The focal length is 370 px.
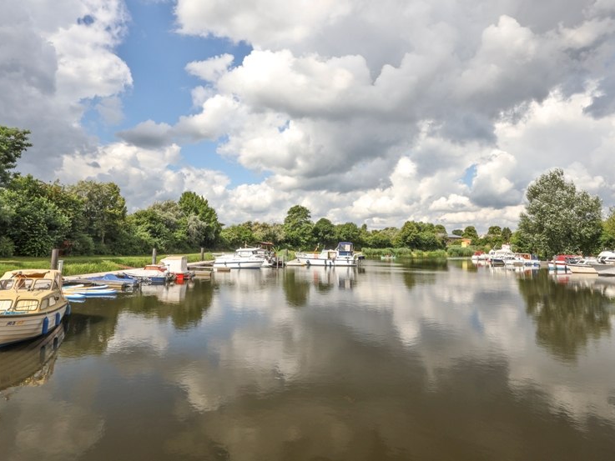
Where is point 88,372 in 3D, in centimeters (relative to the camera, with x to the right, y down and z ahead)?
(-717, 464, 1190)

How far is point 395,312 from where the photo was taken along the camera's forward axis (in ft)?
75.2

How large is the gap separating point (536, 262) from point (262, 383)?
205 feet

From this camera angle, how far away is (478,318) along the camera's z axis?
21.3 m

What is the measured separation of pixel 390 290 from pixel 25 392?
2741 centimetres

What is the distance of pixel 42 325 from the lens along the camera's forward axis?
14683mm

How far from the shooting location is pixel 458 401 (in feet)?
33.6

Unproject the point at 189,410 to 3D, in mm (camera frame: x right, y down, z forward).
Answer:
(-3017, 4580, 9337)

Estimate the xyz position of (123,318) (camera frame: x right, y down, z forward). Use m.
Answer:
(-10.16, 4.83, 20.12)

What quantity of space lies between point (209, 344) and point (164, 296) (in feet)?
48.8

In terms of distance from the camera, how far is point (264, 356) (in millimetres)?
13867

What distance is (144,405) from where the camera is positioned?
31.4 feet

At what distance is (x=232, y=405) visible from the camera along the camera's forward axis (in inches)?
379

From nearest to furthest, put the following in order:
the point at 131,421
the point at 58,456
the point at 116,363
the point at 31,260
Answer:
1. the point at 58,456
2. the point at 131,421
3. the point at 116,363
4. the point at 31,260

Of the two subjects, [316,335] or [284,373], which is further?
[316,335]

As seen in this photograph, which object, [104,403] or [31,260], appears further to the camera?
[31,260]

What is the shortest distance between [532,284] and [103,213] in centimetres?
5397

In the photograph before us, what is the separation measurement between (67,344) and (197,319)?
256 inches

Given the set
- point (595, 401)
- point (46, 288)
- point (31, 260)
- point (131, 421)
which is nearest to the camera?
point (131, 421)

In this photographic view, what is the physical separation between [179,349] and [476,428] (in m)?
10.7

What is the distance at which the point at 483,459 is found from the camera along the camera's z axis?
750 cm

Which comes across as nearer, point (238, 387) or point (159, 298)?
point (238, 387)

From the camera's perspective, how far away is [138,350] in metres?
14.3
